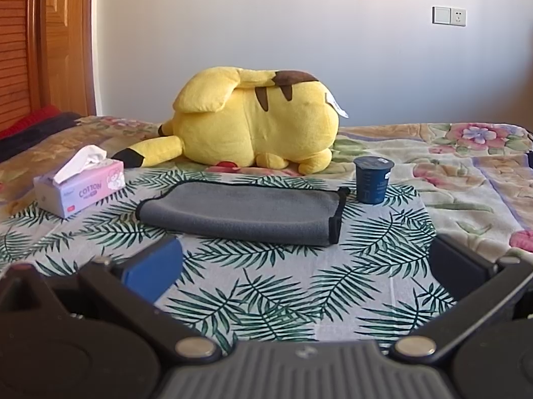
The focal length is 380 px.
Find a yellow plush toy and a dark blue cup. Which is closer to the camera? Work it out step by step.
Yellow plush toy: pixel (270, 118), depth ≈ 79.9 cm
Dark blue cup: pixel (371, 168), depth ≈ 58.5 cm
Compare the depths: 58.5 < 79.9
Answer: dark blue cup
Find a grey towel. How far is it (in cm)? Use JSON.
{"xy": [239, 212], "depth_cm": 53.3}
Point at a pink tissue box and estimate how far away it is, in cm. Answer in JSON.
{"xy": [65, 198], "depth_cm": 48.8}
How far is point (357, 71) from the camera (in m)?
1.739
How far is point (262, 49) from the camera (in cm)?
176.1
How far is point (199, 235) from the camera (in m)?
0.486
